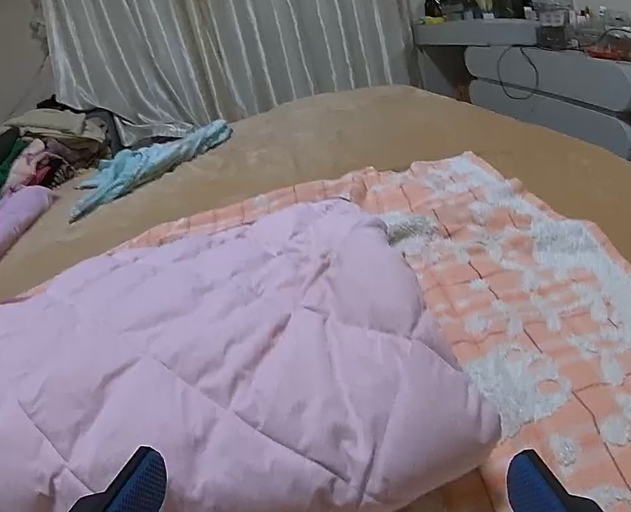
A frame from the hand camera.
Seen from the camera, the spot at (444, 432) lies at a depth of 6.4 in.
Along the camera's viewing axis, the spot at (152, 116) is 97.3 in out.
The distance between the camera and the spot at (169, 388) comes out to 7.4 in.
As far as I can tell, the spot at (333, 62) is 99.5 in from the camera.
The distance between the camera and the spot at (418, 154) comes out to 27.5 in.
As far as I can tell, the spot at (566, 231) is 14.6 in from the camera.
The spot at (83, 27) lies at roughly 82.6 in from the camera.
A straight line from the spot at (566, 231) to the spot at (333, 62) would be 97.8 in long.
